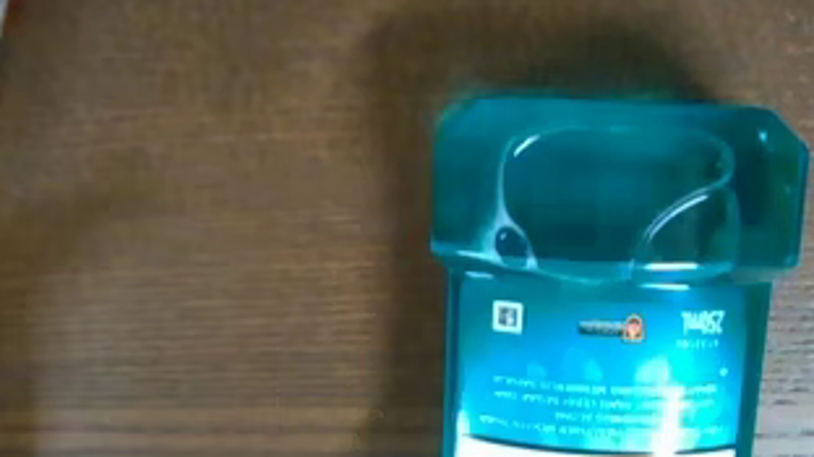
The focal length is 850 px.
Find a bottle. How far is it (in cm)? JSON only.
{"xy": [614, 204], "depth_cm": 16.4}
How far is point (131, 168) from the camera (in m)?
0.205
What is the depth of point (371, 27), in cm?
19.8
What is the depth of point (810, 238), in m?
0.201
